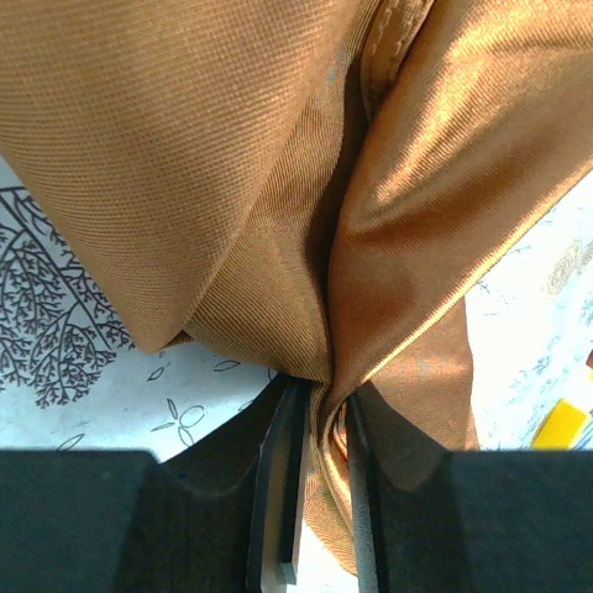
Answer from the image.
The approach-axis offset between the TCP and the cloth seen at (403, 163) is 1.1 centimetres.
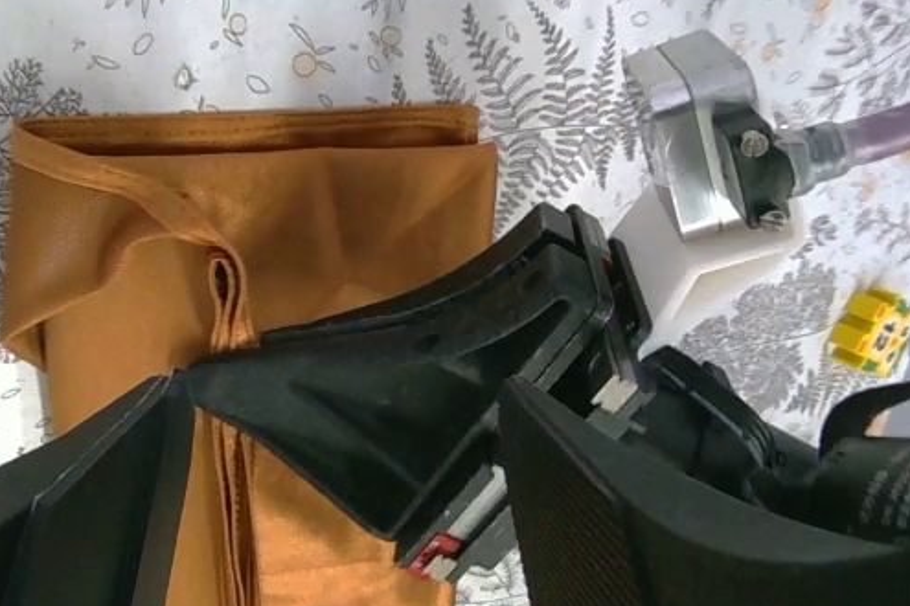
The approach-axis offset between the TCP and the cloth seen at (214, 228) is 8.2 centimetres.
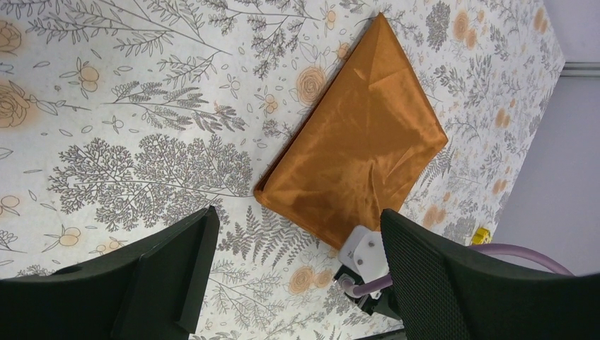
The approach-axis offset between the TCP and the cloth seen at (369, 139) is 19.4 centimetres.
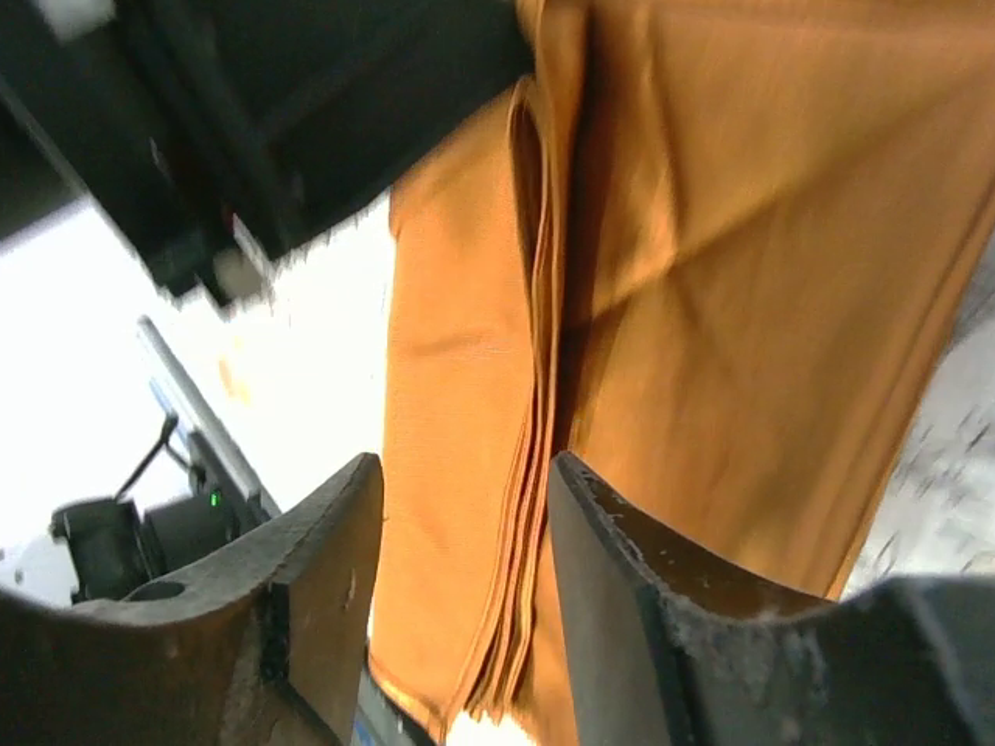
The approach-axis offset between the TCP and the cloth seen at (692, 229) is 3.3 centimetres.
